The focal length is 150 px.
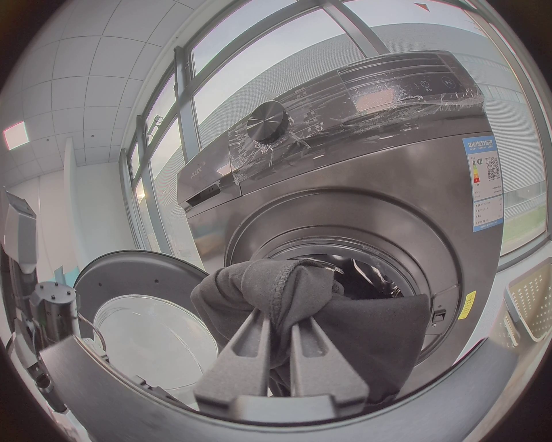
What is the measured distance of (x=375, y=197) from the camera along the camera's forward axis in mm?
151

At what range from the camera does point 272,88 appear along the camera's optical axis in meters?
0.796

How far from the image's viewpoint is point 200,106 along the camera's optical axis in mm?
1128

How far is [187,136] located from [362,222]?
1512 millimetres

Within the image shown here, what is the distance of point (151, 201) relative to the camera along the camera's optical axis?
206.5 centimetres

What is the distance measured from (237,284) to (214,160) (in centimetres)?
24.0

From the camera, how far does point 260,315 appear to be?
0.069 metres

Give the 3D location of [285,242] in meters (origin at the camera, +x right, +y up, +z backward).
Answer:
(0.015, -0.034, -0.230)

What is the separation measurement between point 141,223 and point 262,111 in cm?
384.3

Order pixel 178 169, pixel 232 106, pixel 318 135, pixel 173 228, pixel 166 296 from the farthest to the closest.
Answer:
1. pixel 173 228
2. pixel 178 169
3. pixel 232 106
4. pixel 166 296
5. pixel 318 135

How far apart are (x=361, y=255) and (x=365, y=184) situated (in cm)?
8.9

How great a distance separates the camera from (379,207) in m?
0.152

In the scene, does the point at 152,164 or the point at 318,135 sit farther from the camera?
the point at 152,164

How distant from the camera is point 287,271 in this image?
2.71 inches

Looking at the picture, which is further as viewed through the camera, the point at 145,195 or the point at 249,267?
the point at 145,195

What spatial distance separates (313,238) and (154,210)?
9.242 feet

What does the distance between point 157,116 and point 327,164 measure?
2.312 meters

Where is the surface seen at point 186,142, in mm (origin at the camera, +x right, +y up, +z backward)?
(-796, 689, -1104)

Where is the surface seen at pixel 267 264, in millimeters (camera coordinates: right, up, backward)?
(-5, -23, -77)

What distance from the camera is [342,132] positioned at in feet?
0.464

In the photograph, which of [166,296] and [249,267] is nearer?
[249,267]

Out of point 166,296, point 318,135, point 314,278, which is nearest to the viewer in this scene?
point 314,278

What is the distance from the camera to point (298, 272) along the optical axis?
73 mm
